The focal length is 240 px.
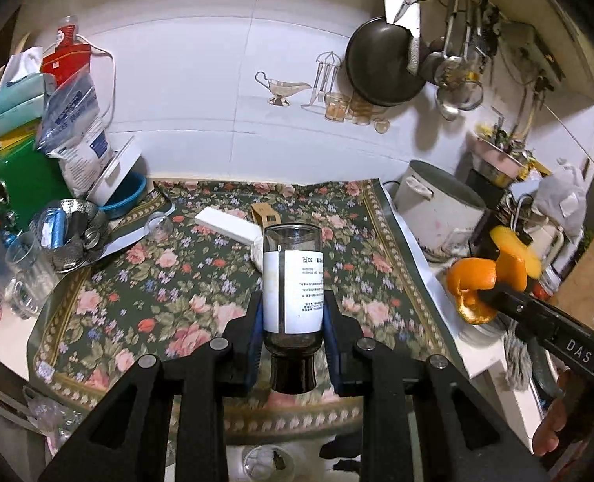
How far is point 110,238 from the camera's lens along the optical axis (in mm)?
364

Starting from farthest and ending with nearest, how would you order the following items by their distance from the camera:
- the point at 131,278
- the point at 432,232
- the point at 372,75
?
1. the point at 432,232
2. the point at 372,75
3. the point at 131,278

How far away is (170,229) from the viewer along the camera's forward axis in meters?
0.452

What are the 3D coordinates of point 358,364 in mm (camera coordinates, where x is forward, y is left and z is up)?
(70, -20, -40)

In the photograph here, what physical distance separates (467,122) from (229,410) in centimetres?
90.6

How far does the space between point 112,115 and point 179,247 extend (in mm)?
393

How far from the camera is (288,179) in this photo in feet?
2.027

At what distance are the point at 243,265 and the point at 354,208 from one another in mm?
342

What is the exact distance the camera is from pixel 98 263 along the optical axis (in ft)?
1.097

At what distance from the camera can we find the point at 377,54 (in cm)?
36.2

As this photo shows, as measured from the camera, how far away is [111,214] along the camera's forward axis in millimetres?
399

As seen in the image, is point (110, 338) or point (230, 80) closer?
point (110, 338)

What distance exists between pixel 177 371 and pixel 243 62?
1.811ft

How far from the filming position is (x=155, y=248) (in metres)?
0.405

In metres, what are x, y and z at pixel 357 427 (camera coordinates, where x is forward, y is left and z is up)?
(0.245, -0.082, -0.252)

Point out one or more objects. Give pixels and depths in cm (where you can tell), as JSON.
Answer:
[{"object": "orange peel", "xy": [477, 287], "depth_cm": 13.4}, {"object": "white flat box", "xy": [226, 224], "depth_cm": 48.0}, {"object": "clear glass", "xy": [157, 226]}, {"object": "brown carton", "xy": [265, 216], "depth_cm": 46.7}, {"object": "blue bowl", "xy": [122, 198]}, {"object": "flowered tablecloth", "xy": [167, 283], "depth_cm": 35.5}]

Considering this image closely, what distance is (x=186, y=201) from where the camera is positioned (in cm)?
53.9

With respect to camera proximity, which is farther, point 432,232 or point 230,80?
point 432,232
